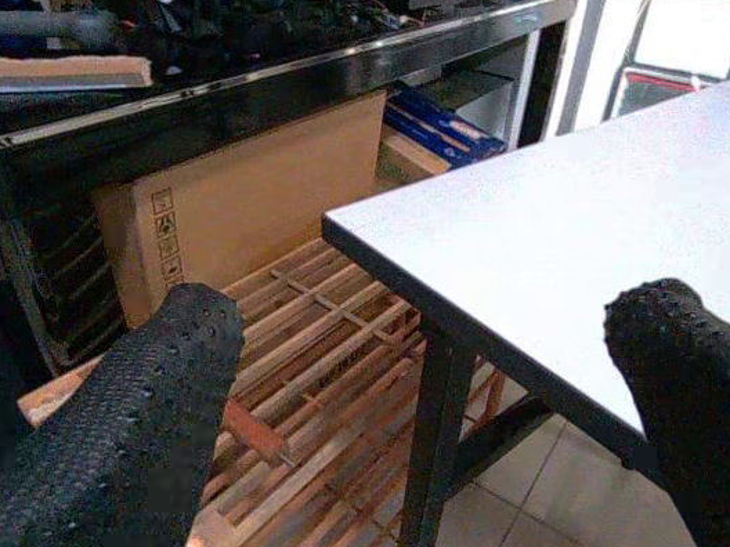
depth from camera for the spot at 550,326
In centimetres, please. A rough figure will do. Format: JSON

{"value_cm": 26}

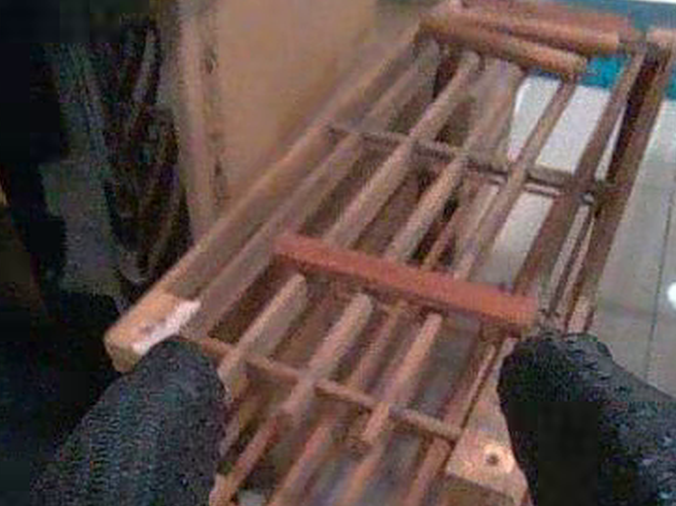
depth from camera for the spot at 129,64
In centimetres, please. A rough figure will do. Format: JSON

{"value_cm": 42}

